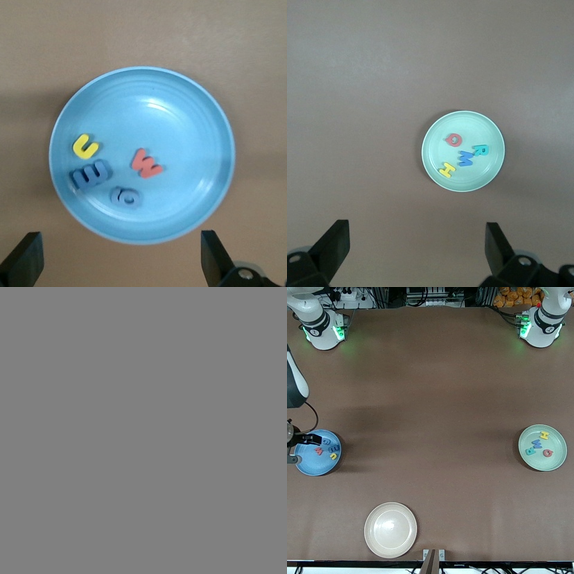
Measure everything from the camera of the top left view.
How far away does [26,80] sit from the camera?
0.285 meters

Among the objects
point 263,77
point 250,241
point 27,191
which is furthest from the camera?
point 250,241

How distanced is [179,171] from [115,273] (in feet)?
0.525

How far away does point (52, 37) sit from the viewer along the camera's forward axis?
27.6 cm

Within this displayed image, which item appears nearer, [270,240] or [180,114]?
[180,114]

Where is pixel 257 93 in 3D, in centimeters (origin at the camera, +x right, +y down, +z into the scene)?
(12.7, -5.5, 29.7)

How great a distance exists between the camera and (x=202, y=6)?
27.4cm

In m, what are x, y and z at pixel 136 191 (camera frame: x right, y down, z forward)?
(-0.009, 0.055, 0.312)

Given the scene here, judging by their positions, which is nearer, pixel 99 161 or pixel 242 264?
pixel 99 161

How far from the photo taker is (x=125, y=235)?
0.312 meters

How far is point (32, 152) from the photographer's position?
30.4 cm

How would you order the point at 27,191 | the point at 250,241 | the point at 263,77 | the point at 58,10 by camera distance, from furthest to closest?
the point at 250,241, the point at 27,191, the point at 263,77, the point at 58,10

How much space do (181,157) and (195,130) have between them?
0.111 ft

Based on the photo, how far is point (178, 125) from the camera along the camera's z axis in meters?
0.296

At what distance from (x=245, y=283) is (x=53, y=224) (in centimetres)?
27.5

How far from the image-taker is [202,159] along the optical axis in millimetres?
303

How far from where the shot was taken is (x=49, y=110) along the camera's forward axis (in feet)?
0.964

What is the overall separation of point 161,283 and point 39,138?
0.790 feet

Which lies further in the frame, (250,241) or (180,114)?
(250,241)

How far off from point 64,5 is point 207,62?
0.160 m

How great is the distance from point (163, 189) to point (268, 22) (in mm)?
214

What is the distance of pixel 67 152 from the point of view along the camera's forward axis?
292mm

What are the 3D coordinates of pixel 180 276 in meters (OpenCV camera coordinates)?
(0.047, 0.173, 0.351)
